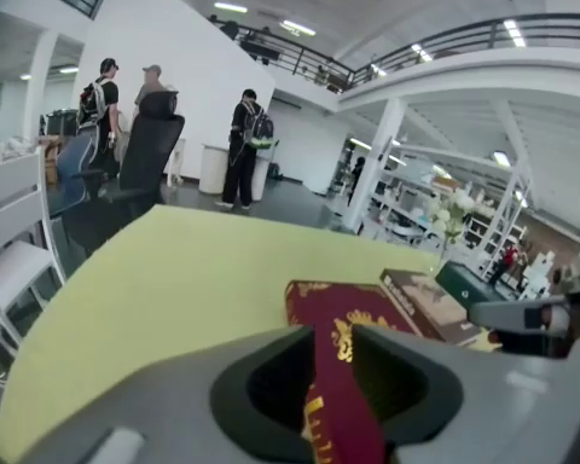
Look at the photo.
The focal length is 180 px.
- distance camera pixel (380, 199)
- roughly 2.47 m
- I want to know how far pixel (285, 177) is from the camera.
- roughly 5.99 m
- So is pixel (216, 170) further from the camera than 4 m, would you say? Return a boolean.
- false
